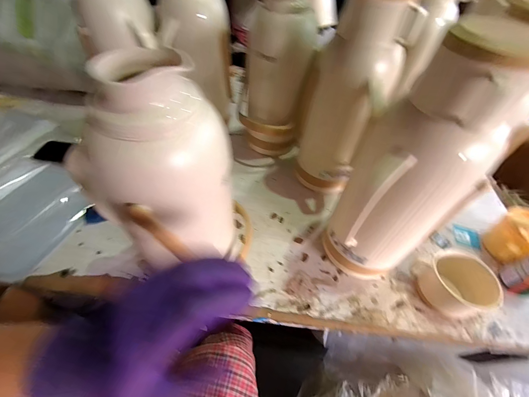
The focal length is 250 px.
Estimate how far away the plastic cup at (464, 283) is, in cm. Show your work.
Opposite edges: (415, 286), (502, 286)
Real size ~ 16.6 cm
Apparent size = 502 - 415 = 87 px
Depth = focal length * real size / apparent size = 250 * 16.6 / 87 = 47.7 cm
